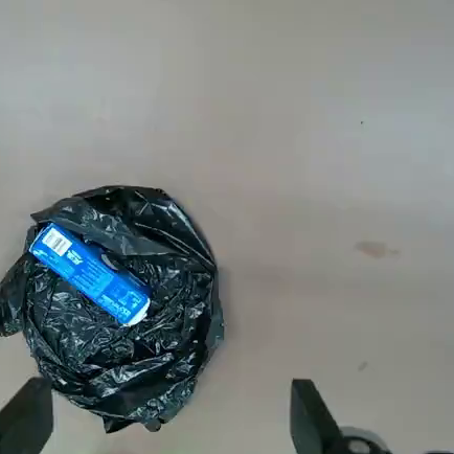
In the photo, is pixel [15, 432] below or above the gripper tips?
below

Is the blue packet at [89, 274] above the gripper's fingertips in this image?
yes

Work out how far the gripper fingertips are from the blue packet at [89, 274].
0.442 m

